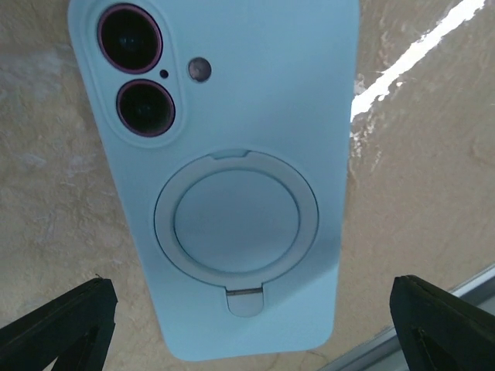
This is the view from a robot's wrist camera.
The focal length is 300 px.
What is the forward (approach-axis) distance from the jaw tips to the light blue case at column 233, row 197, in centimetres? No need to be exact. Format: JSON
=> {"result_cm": 2}
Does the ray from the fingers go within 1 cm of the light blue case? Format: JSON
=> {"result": false}
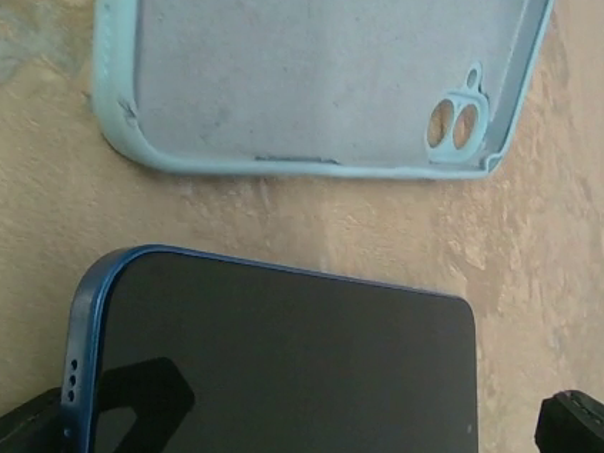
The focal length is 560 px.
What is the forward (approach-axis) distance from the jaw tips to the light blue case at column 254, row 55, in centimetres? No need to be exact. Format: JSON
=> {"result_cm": 5}
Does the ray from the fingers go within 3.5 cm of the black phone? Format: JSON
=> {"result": true}
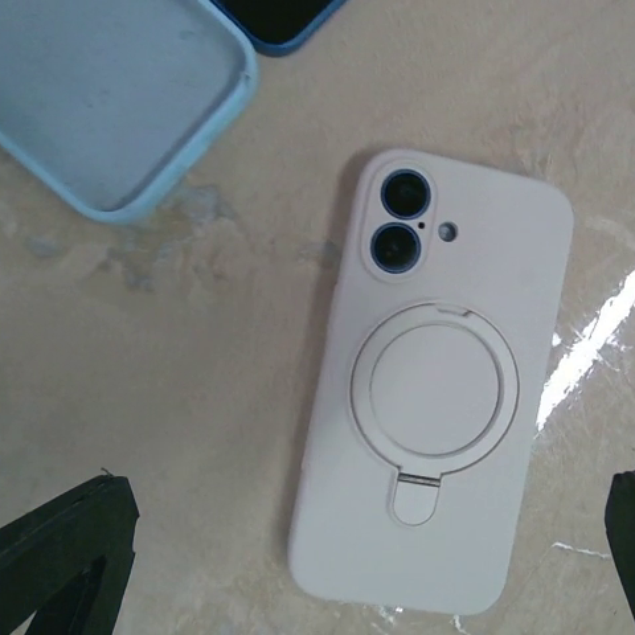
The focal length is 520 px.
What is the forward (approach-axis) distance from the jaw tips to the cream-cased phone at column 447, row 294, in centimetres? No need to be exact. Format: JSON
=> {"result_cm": 9}
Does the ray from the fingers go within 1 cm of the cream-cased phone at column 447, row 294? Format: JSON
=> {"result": false}
